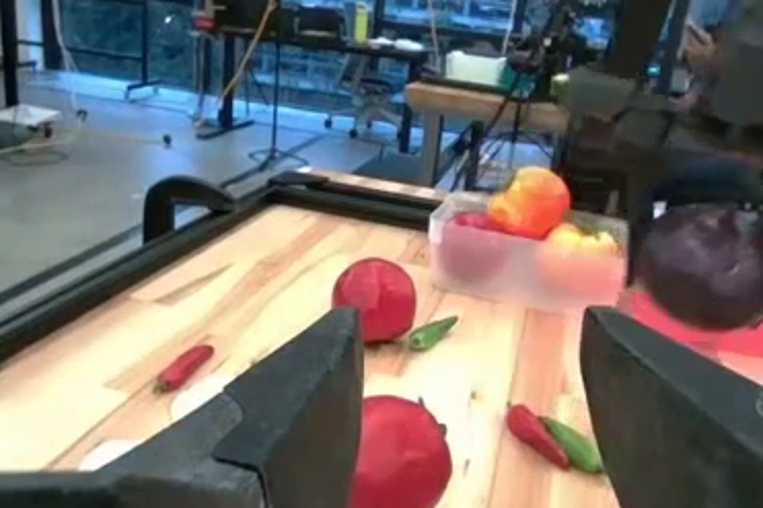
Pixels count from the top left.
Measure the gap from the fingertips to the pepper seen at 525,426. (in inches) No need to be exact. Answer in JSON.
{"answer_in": 13}
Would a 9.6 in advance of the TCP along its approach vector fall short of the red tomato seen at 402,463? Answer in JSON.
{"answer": false}
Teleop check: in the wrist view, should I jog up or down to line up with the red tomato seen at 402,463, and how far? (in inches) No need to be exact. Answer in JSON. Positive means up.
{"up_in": -6}
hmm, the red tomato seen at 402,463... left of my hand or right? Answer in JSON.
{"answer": "left"}
